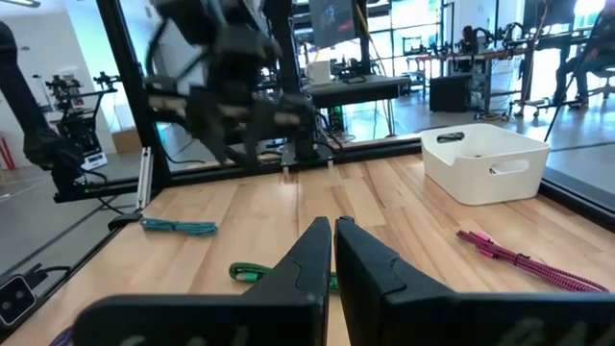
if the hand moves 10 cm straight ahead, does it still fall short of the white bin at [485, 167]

Yes.

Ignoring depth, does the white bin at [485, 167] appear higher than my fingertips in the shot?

Yes.

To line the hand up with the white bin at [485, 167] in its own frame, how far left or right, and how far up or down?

Right 25.5 cm, down 9.6 cm.

